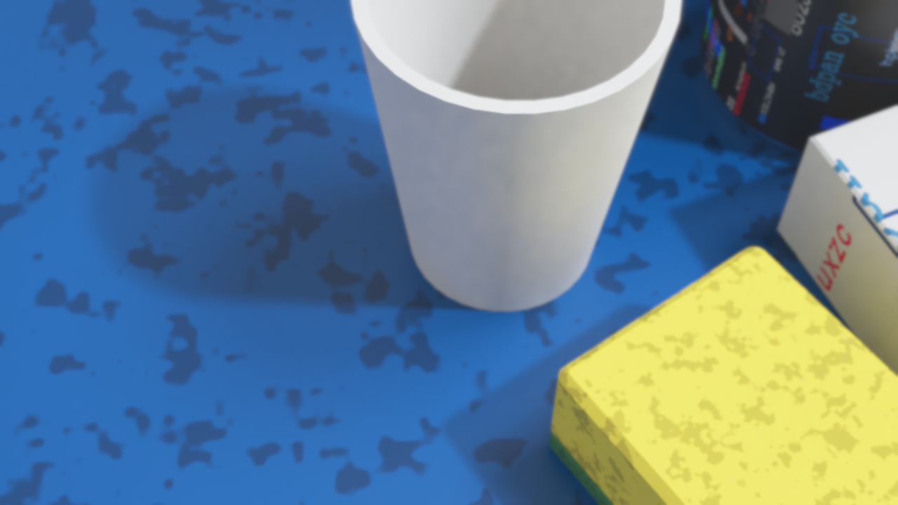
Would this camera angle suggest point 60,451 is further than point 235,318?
No

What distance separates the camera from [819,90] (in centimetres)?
31.6

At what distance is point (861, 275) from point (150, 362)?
0.17 meters

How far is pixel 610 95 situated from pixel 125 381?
13.4 cm

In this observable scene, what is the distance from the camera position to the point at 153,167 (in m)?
0.34

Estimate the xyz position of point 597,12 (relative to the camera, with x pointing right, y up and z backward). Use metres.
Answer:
(0.033, 0.053, -0.287)

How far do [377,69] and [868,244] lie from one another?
11.8 centimetres

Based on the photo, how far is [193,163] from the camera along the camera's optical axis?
1.110 ft

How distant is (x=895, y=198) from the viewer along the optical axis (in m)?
0.29

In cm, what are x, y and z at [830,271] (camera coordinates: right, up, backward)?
(9.0, -0.5, -30.8)

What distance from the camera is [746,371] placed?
0.872 ft

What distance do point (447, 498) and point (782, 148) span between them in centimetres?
13.3

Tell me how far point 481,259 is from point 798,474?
0.08 meters

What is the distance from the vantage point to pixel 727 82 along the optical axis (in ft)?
1.11

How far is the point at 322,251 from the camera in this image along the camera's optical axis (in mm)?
322

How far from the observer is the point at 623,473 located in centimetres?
26.2

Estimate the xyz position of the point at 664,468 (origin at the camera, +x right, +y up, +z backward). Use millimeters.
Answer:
(42, -42, -253)

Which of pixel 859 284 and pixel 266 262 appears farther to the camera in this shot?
pixel 266 262

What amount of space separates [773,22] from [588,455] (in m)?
0.12

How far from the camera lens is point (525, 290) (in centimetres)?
30.4
